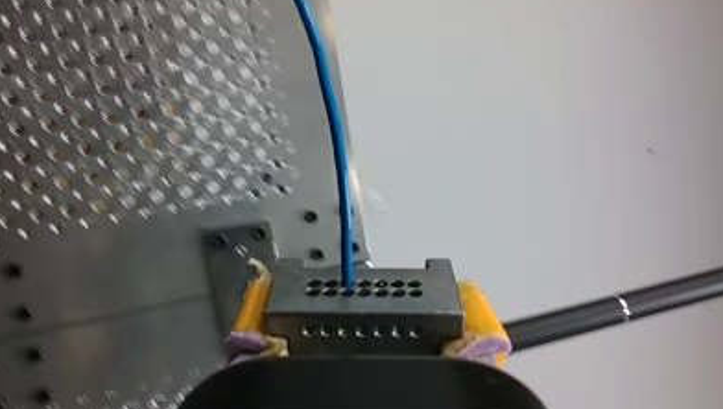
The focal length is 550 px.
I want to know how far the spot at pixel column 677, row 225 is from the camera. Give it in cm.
56.0 cm
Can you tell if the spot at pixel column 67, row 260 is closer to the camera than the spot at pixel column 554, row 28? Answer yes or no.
yes
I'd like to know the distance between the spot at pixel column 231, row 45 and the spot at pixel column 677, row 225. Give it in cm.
46.0 cm
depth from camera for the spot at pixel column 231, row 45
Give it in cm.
41.3 cm
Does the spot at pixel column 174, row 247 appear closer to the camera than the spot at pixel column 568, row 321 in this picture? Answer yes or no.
yes
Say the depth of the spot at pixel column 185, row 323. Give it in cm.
41.6 cm
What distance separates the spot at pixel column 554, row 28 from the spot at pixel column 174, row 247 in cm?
38.2 cm
